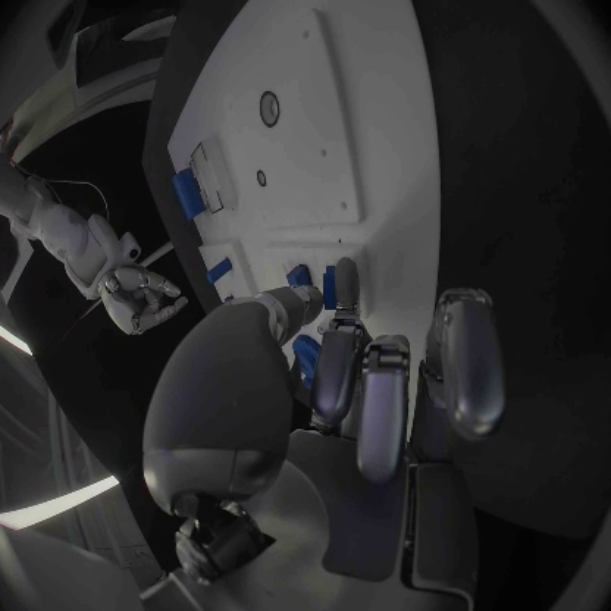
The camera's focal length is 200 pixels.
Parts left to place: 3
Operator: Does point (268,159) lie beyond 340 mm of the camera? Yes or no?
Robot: No
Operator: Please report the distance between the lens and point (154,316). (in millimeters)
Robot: 297 mm
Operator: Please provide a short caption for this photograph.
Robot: Robot hand reaching towards small blue parts
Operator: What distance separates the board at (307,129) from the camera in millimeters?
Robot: 114 mm
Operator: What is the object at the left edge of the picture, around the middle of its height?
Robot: A robotic arm and hand
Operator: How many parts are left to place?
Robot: There are 3 parts left to place.
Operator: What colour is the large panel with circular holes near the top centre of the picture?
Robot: White
